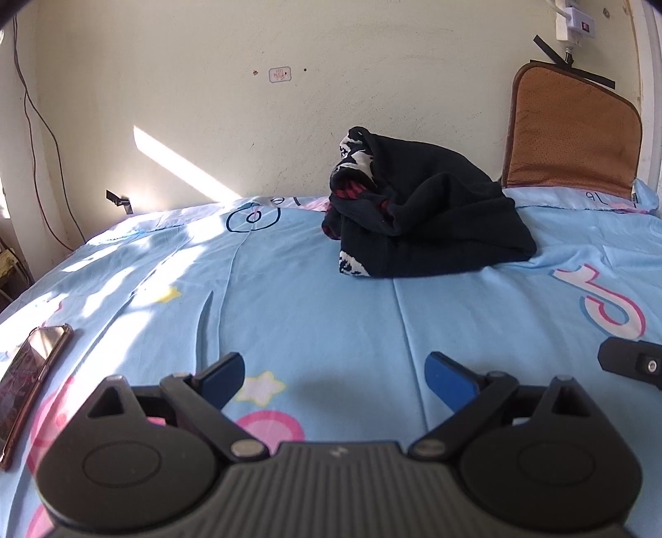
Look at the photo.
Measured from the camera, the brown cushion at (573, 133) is 37 cm away.
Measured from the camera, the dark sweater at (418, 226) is 24 cm away.
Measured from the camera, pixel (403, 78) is 38 cm away.
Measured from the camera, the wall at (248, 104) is 40 cm away.
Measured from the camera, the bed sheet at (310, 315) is 22 cm away.
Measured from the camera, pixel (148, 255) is 34 cm away.
